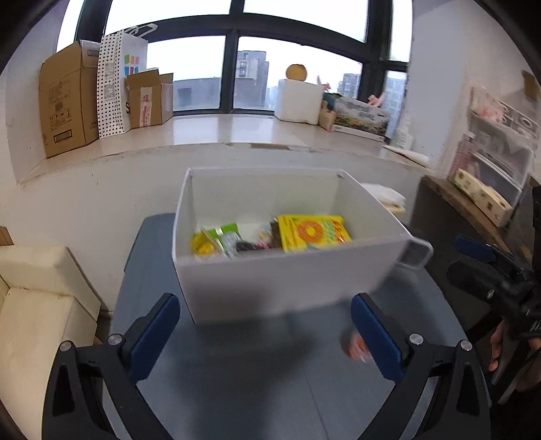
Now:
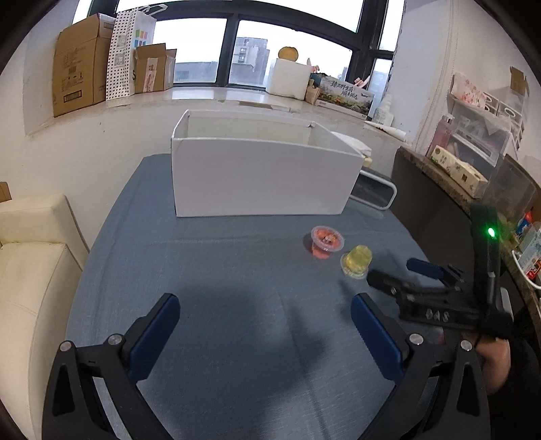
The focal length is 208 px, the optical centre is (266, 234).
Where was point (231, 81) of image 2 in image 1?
[235, 106]
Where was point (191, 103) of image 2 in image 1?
[194, 149]
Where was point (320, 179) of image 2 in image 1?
[360, 270]
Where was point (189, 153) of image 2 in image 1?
[201, 275]
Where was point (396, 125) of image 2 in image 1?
[417, 148]
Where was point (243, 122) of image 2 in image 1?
[260, 179]
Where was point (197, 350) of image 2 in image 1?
out of view
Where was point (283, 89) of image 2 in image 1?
[295, 114]
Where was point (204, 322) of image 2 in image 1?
out of view
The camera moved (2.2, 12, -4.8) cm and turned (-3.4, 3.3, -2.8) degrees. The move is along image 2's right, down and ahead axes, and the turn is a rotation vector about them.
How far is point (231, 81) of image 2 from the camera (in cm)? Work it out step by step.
Match in image 1: (235, 106)
Lens distortion: too large to triangulate
Depth by eye ≈ 84.2 cm
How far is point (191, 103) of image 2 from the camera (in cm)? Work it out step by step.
Match in image 1: (194, 149)
Lens distortion: too large to triangulate
Depth by eye ≈ 42.7 cm
